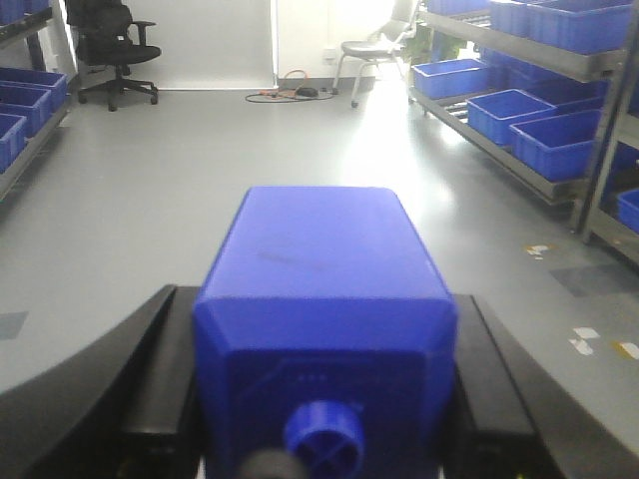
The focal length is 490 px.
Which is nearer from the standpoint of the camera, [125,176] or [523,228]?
[523,228]

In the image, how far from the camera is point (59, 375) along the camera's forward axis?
0.255ft

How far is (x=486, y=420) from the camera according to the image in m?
0.074

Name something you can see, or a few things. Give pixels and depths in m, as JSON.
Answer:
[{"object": "round ribbed knob", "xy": [324, 444], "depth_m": 0.076}]

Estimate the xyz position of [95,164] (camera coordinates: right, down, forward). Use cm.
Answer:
(-120.2, -29.9, 286.4)

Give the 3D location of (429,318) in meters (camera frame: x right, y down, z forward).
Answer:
(0.019, 0.016, 0.080)

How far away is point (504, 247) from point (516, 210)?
14.96 inches

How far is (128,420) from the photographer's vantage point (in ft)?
0.251

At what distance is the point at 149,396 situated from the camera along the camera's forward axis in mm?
81

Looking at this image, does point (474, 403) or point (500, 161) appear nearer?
point (474, 403)

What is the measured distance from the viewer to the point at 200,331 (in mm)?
81

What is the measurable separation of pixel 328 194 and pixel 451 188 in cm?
259.4

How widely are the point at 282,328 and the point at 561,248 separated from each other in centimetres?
226.2

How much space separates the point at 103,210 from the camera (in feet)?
7.761

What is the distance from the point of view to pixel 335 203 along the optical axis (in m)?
0.119

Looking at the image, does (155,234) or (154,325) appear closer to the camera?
(154,325)

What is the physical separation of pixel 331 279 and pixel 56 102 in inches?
131.85

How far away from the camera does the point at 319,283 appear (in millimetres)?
86
